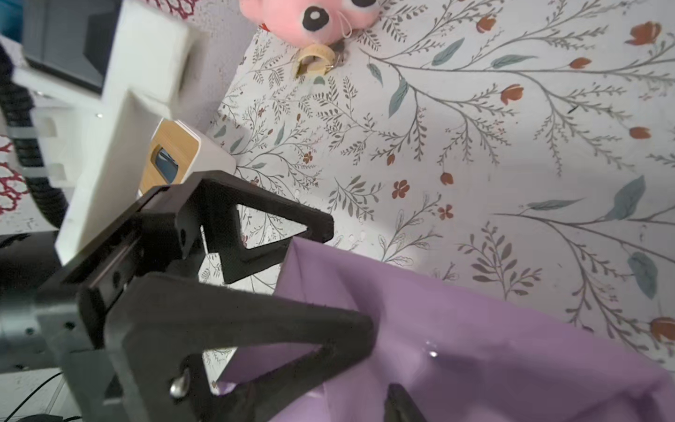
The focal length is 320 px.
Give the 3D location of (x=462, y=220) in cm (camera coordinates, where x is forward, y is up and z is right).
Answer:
(24.0, -0.7, 9.3)

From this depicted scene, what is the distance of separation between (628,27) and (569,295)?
170 mm

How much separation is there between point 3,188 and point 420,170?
58.8 centimetres

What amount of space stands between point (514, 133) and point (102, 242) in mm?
258

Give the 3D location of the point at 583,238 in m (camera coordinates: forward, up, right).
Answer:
(0.197, -0.016, 0.147)

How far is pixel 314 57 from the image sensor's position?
411 millimetres

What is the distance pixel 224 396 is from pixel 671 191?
0.244m

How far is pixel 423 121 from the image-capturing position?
0.288 m

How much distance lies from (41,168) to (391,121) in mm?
263

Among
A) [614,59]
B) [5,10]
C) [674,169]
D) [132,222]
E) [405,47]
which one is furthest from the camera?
[405,47]

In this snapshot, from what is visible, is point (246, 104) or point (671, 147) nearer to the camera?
point (671, 147)

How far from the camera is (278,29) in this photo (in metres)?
0.359

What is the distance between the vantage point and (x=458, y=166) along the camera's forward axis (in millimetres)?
256

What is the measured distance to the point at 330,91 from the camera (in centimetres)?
37.4

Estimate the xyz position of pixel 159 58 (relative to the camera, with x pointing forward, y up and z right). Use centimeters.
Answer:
(9.7, 4.5, -5.6)

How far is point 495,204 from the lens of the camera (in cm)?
23.2

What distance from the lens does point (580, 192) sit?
20.5cm

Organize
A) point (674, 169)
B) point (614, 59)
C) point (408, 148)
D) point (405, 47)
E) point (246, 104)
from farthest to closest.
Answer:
1. point (246, 104)
2. point (405, 47)
3. point (408, 148)
4. point (614, 59)
5. point (674, 169)

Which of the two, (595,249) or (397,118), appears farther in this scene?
(397,118)

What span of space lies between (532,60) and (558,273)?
151 mm

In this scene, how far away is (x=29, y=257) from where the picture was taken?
0.379 feet

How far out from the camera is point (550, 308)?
0.194 m
